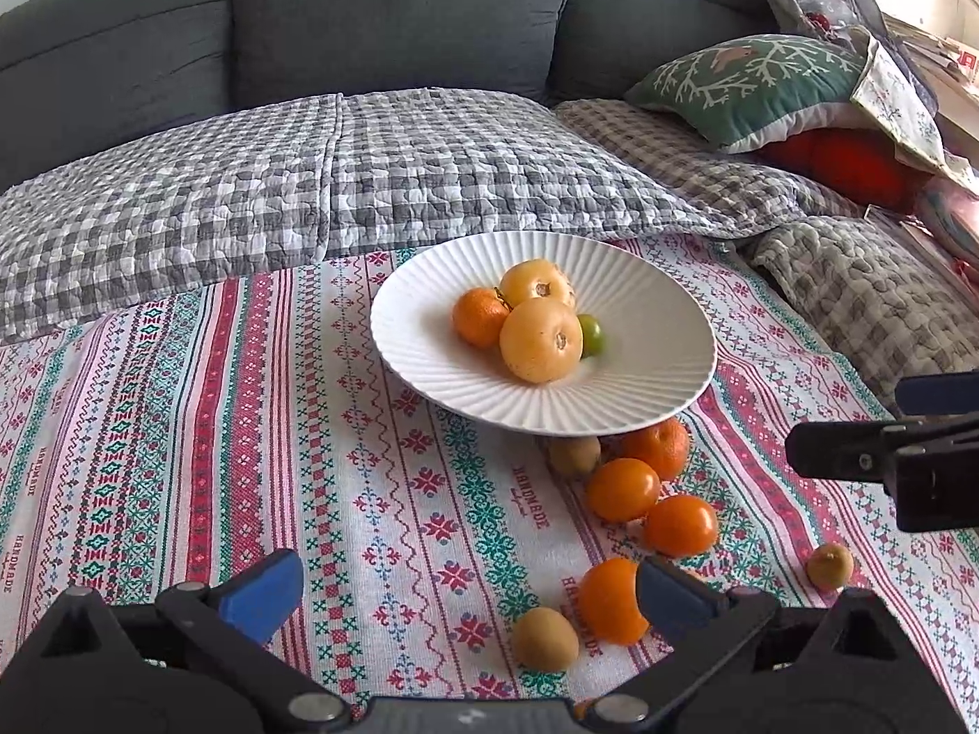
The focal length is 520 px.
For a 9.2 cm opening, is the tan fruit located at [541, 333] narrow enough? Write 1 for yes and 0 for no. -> 1
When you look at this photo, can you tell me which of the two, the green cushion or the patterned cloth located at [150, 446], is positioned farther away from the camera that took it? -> the green cushion
